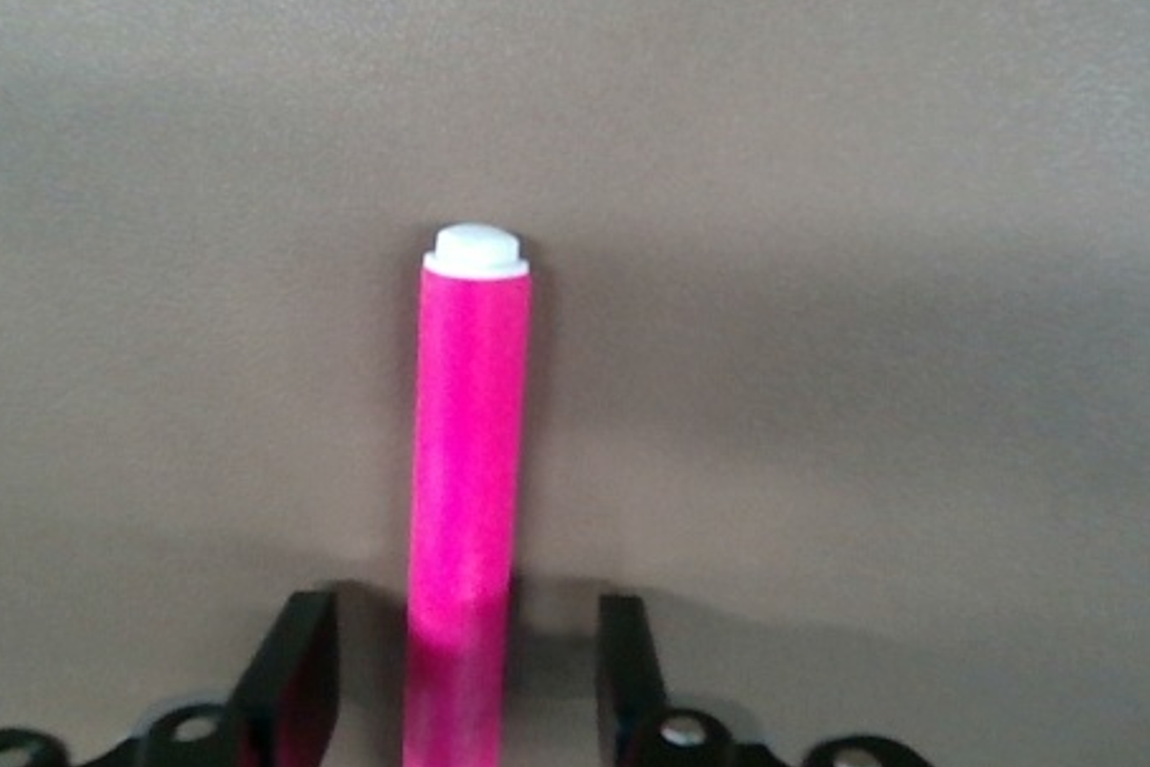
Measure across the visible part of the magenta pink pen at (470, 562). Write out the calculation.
Real size ~ 1.4 cm
Opposite edges: (412, 560), (511, 565)
Size in pixels = sqrt((511 - 412)**2 + (565 - 560)**2) = 99 px
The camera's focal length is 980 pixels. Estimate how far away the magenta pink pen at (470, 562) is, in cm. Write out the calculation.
Distance from the camera = focal length * real size / size in pixels = 980 * 1.4 / 99 = 13.9 cm
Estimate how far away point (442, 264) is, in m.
0.135
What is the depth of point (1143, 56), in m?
0.139
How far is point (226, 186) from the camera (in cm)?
14.8
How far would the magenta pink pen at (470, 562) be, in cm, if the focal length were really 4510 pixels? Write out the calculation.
Distance from the camera = focal length * real size / size in pixels = 4510 * 1.4 / 99 = 63.8 cm
